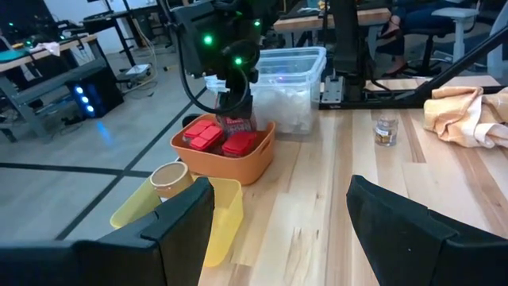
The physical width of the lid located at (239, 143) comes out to 5.6 cm.
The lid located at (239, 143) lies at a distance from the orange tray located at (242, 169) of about 5.2 cm.
